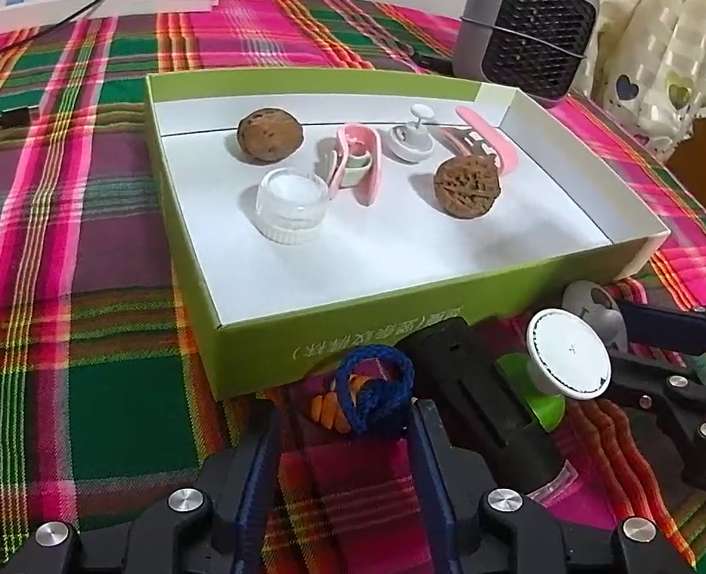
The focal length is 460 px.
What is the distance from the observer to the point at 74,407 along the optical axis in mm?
112

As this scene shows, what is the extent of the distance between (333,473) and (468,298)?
2.67 inches

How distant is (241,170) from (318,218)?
0.167ft

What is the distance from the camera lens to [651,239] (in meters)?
0.195

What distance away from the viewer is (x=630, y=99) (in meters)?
0.679

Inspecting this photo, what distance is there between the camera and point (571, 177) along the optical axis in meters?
0.262

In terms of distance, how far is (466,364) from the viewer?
13.6 centimetres

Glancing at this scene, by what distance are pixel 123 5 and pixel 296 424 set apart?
39.5cm

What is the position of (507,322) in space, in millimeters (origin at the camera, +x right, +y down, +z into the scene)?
(63, 14, 177)

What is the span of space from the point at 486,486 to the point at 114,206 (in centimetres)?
16.6

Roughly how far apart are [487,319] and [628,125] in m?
0.813

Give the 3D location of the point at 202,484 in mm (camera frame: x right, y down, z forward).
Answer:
(-30, 39, 81)

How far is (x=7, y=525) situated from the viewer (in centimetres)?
8.3

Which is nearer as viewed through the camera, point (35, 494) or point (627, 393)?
point (35, 494)

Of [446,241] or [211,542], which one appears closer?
[211,542]

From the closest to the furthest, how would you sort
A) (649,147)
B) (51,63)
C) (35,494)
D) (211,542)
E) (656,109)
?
(211,542)
(35,494)
(51,63)
(656,109)
(649,147)

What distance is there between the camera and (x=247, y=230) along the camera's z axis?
0.173 m

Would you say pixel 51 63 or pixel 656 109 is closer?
pixel 51 63

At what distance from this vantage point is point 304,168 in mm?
208

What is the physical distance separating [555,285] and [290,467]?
12.4 centimetres

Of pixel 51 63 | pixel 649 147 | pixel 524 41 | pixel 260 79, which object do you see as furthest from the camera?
pixel 649 147

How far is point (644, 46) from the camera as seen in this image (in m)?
0.609

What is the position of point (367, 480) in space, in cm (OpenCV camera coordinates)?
(0.4, 5.5, 12.2)
